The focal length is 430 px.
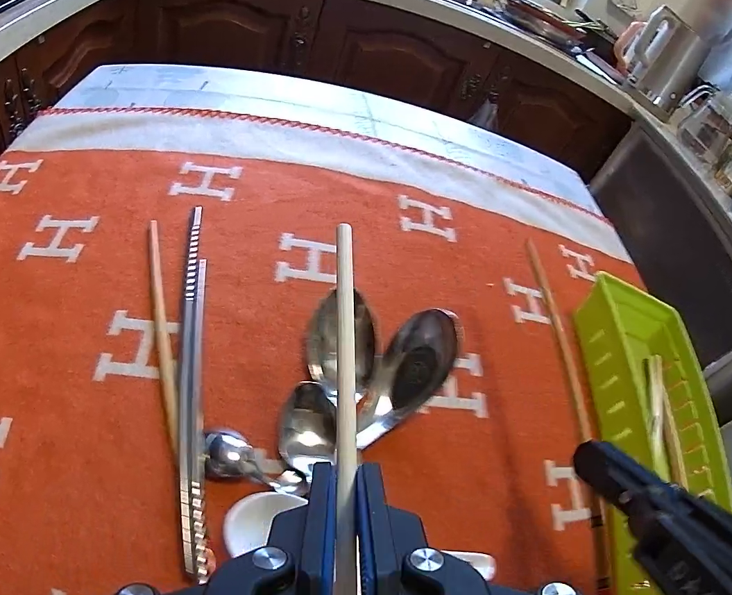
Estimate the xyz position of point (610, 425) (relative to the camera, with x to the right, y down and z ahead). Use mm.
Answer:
(172, 81, 252)

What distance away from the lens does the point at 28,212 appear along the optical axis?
230 mm

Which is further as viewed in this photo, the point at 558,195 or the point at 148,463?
the point at 558,195

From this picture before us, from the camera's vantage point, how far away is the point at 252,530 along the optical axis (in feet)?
0.478

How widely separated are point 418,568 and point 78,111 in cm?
44.9

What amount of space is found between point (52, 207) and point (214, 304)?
0.154 meters

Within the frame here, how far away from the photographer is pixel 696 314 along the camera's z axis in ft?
2.037

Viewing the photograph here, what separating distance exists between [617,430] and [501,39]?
787mm

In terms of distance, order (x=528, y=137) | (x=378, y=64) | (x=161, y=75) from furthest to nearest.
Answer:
(x=528, y=137)
(x=378, y=64)
(x=161, y=75)

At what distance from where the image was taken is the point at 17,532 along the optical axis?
4.71 inches

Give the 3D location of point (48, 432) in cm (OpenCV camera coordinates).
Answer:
(-15.2, 5.8, 15.5)

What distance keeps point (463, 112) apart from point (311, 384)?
845mm

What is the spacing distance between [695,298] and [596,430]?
595 mm

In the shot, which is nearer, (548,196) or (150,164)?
(150,164)

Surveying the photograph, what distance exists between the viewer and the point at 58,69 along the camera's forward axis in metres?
0.423

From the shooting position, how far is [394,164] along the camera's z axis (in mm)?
380

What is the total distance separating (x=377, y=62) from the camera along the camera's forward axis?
77.4 centimetres

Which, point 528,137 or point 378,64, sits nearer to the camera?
point 378,64

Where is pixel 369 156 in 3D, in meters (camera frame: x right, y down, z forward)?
(0.004, -0.130, 0.378)

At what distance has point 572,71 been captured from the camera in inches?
30.04

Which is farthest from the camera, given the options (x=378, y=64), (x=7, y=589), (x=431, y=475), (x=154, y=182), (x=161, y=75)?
(x=378, y=64)

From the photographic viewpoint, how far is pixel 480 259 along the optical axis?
0.332 meters

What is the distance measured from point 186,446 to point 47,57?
1.831ft
